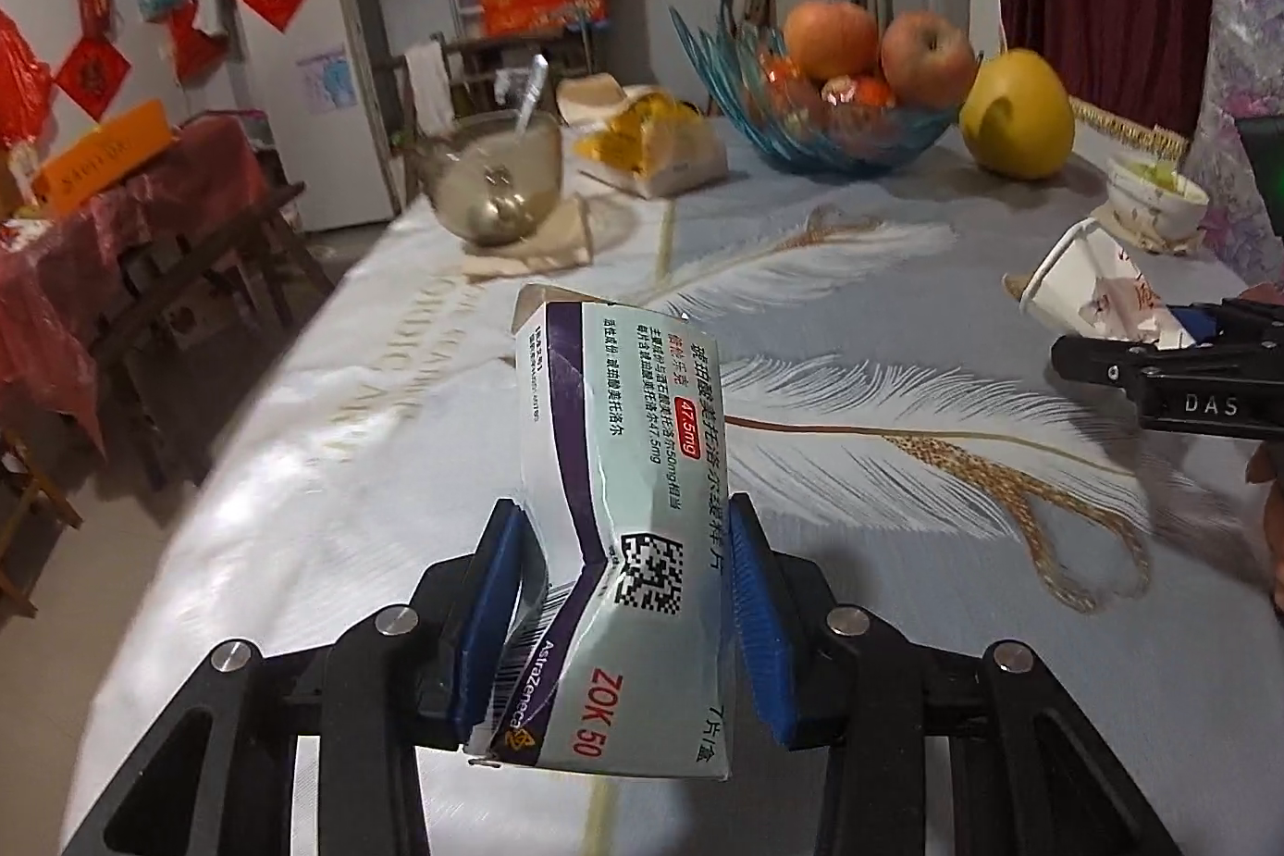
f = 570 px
What width must the gripper clear to close on the dented white-and-purple cardboard medicine box? No need to be exact. Answer in a sentence.
My estimate is 0.04 m.
Compare the dented white-and-purple cardboard medicine box with the white cloth located at (425, 57): which one is closer to the camera? Reply in plain English.
The dented white-and-purple cardboard medicine box, by the look of it.
